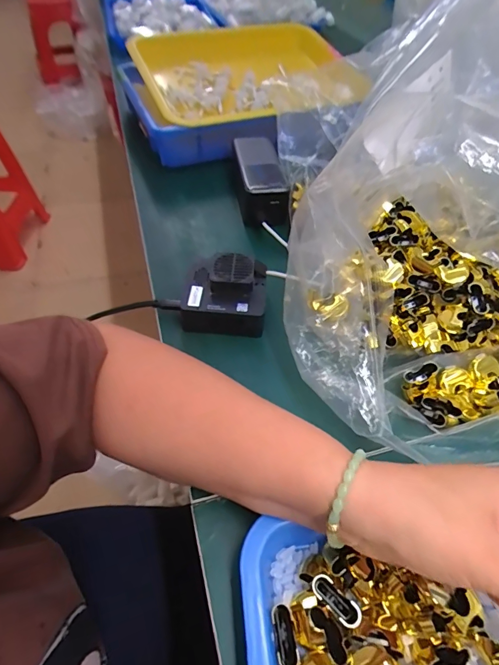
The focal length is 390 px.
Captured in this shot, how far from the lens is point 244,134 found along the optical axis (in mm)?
533

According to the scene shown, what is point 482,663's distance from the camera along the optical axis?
223 millimetres

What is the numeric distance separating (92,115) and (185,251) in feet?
6.012

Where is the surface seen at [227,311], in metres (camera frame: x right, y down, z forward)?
(-0.020, -0.019, 0.355)

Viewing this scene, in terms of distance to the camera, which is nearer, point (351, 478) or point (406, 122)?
point (351, 478)

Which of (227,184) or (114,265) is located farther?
(114,265)

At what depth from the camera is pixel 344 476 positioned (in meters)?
0.211

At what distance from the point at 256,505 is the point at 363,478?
2.82 inches

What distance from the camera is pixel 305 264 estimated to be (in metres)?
0.374

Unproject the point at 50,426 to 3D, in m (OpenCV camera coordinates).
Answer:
(-0.121, 0.058, 0.240)

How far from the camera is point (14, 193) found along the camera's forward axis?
5.145 ft

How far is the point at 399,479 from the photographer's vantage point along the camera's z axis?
0.211m

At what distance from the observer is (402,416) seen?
0.330m

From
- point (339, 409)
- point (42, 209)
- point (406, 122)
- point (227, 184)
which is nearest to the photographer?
point (339, 409)

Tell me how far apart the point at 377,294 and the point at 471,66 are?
31.5 centimetres

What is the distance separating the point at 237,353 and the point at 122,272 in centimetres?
134.1

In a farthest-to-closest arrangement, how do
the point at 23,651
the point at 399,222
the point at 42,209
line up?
the point at 42,209
the point at 399,222
the point at 23,651

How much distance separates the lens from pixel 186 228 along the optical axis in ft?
1.550

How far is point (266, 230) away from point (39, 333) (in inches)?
11.11

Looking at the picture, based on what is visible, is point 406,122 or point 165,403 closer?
point 165,403

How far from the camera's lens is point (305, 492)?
0.218 metres

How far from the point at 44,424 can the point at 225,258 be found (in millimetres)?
214

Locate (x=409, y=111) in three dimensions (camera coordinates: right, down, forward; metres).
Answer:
(0.136, -0.188, 0.335)
